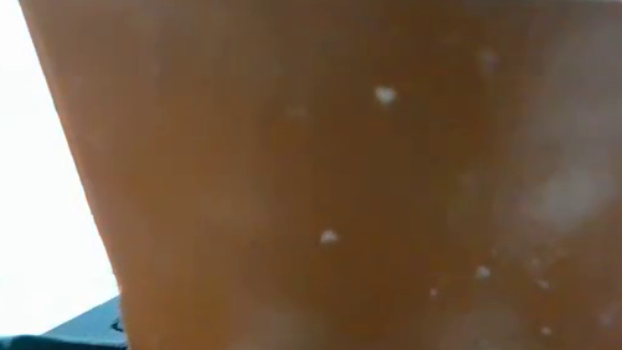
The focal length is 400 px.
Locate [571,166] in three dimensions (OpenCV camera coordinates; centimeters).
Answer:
(3.0, -0.1, 4.7)

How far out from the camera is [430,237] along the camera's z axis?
0.161 feet

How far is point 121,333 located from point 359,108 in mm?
47

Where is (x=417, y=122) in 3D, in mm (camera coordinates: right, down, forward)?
(12, -6, 45)

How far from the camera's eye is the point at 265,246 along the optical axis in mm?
50

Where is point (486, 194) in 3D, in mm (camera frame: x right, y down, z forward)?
(21, 2, 47)

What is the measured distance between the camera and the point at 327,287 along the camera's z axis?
51 millimetres

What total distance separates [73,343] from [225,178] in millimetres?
27

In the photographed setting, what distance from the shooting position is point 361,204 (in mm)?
48

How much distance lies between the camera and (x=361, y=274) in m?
0.050

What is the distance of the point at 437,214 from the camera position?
48 mm

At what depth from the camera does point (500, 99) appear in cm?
4.4

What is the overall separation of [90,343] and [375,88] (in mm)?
48

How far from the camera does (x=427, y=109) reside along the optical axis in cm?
4.5

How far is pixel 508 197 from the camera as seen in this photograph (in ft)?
0.156
